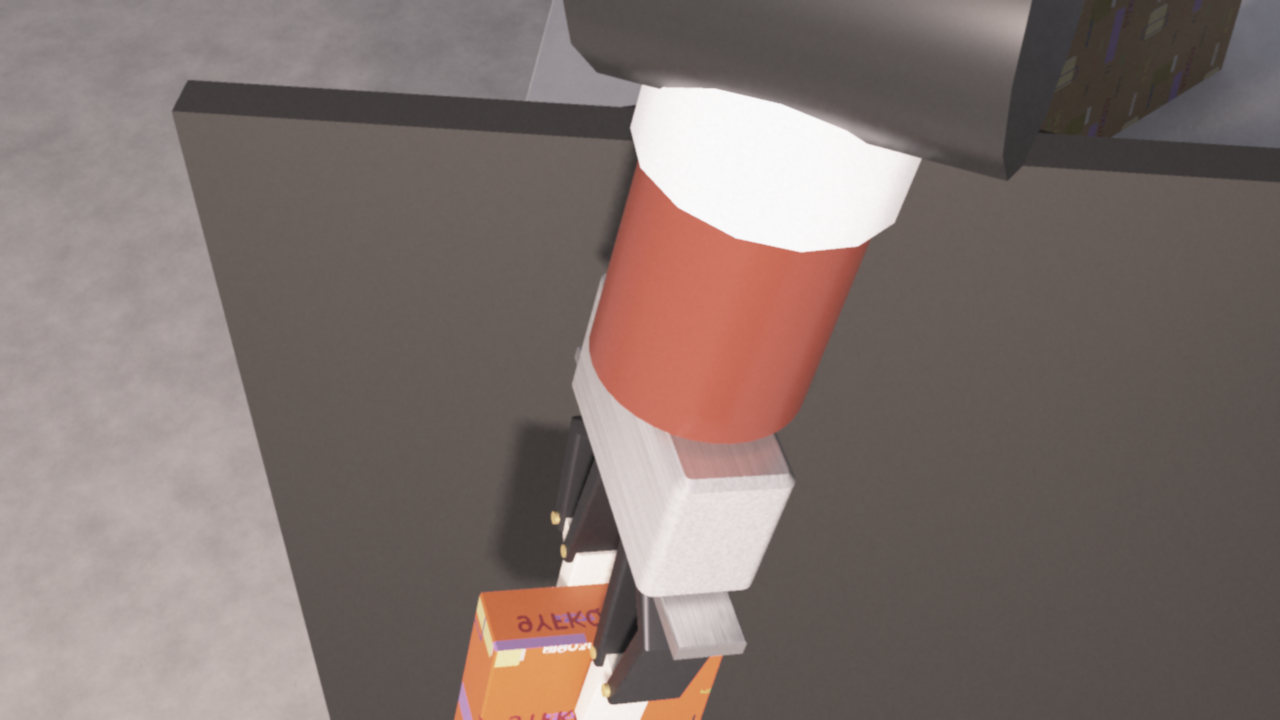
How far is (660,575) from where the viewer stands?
1.565 feet

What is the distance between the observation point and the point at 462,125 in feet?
1.99

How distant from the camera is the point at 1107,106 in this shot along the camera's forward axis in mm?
1270

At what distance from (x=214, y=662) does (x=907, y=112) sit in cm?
150.1

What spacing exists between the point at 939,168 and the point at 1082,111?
0.70 metres

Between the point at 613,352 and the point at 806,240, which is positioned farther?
the point at 613,352

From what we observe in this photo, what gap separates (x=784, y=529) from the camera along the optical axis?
0.75 meters

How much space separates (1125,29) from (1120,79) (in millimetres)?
51

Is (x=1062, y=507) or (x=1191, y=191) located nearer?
(x=1191, y=191)

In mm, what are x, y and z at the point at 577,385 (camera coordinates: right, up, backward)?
(-20, -8, -534)

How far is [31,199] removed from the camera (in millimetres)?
2257

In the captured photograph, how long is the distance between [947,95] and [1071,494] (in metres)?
0.40

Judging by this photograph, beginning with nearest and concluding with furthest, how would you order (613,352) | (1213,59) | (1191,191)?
(613,352) < (1191,191) < (1213,59)

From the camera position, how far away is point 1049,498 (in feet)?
2.34

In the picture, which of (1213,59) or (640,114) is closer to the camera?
(640,114)

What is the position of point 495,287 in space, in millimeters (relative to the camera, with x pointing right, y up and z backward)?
(-58, 29, -661)

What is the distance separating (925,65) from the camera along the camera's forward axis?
0.34 m

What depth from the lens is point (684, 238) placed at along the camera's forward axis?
1.374 feet

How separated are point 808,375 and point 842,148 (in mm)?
92

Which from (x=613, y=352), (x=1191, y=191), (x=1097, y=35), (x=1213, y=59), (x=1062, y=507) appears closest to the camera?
(x=613, y=352)

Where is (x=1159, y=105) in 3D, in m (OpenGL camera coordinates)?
(0.421, 0.206, -1.329)

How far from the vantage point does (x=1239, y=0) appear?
1.32 metres

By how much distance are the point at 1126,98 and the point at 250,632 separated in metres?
1.05
